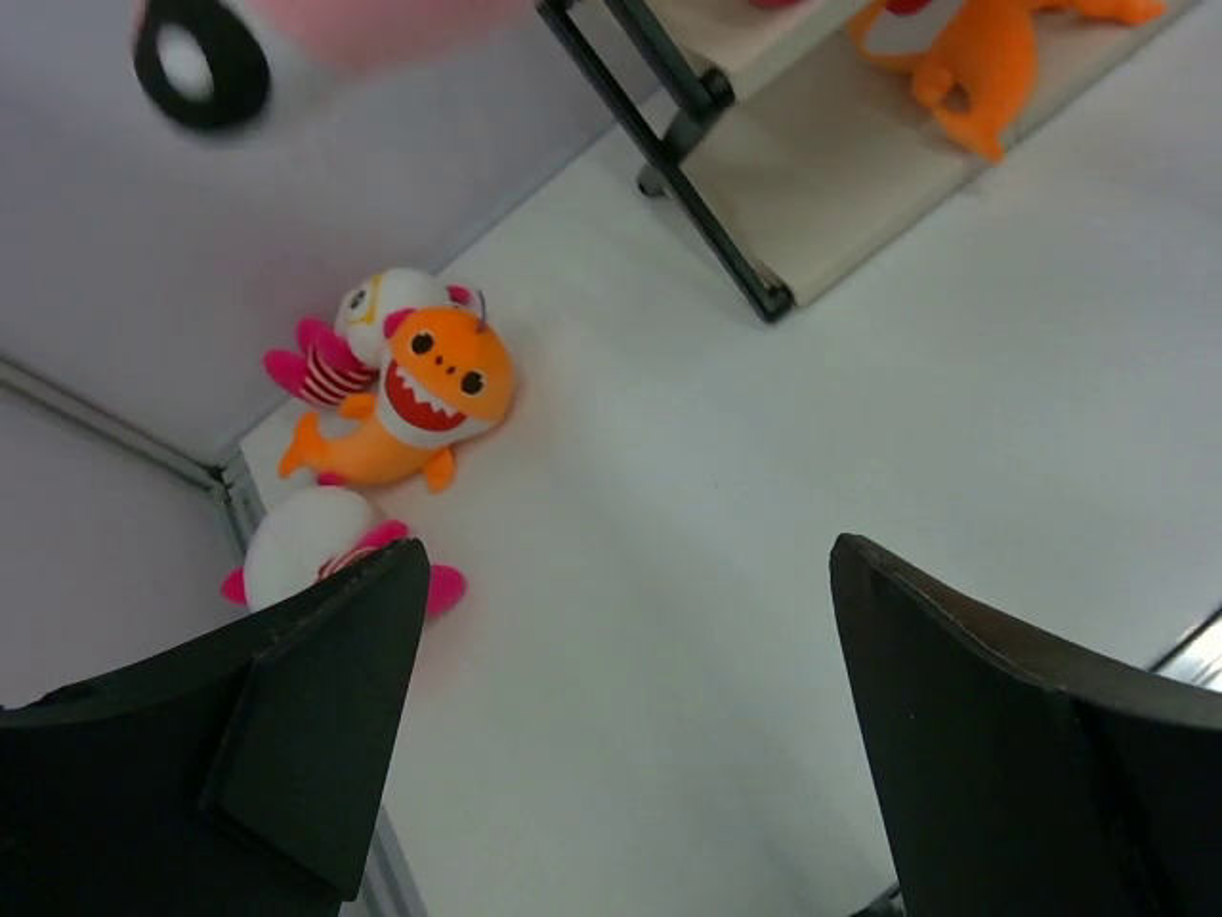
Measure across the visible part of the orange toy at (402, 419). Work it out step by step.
Actual size ≈ 19.4 cm
Opposite edges: (347, 483), (486, 322)
Size in pixels = √((486 − 347)² + (483 − 322)²) = 213 px
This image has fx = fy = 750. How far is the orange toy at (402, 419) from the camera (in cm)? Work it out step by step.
Depth = focal length × actual size / size in pixels = 750 × 19.4 / 213 = 68.3 cm
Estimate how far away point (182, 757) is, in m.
0.070
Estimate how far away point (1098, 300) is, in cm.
52.8
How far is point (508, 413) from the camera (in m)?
0.690
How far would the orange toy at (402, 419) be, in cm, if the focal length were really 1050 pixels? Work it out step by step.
Depth = focal length × actual size / size in pixels = 1050 × 19.4 / 213 = 95.6 cm
